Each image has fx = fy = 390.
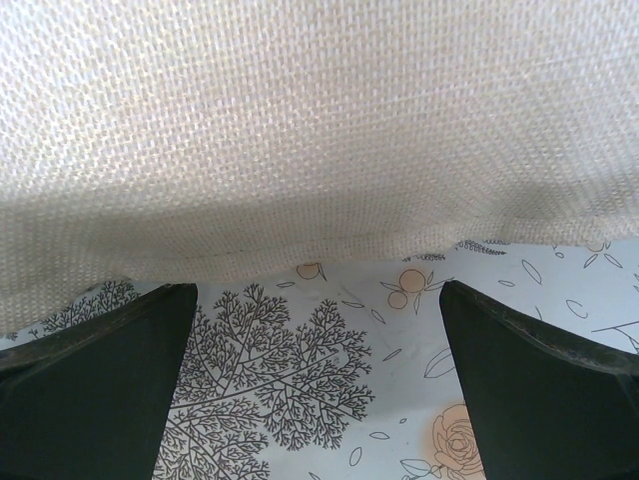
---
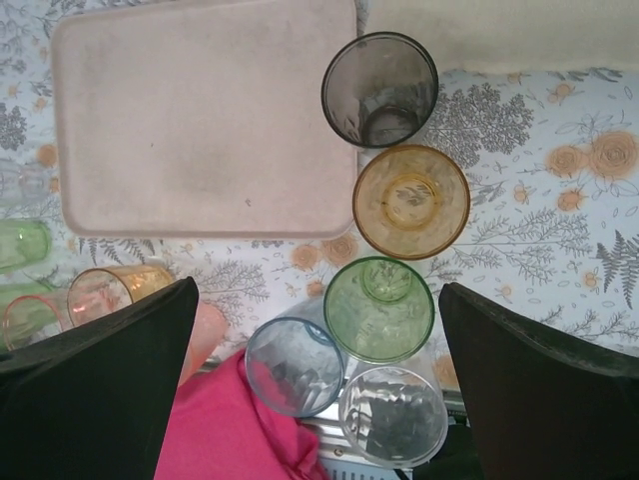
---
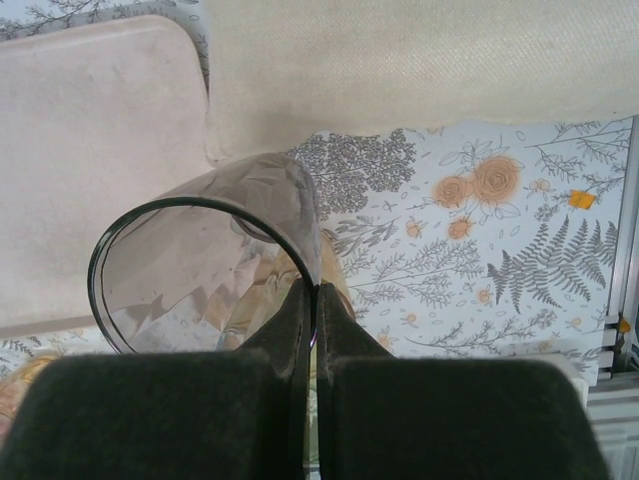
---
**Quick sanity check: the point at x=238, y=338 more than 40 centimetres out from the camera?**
no

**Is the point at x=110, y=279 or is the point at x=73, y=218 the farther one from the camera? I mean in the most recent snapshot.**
I think the point at x=73, y=218.

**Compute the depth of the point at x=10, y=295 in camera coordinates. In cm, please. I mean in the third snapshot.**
Around 41.0 centimetres.

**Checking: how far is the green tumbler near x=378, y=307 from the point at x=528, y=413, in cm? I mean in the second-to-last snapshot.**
Close to 21.5 centimetres.

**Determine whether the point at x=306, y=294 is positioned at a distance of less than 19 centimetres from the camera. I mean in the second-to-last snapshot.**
no

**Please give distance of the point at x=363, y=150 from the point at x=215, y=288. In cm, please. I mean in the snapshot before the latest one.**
Around 23.9 centimetres, point to point.

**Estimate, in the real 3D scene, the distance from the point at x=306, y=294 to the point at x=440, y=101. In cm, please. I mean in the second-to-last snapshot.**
Approximately 25.2 centimetres.

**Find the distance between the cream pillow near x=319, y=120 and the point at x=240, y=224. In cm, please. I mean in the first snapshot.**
About 3.3 centimetres apart.

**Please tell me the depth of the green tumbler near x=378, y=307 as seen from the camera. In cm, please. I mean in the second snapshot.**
Maybe 30.1 centimetres.

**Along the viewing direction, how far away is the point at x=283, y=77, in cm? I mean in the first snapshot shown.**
About 7.3 centimetres from the camera.

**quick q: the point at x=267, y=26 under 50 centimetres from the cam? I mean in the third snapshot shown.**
yes

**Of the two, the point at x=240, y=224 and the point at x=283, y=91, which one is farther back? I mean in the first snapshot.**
The point at x=240, y=224.

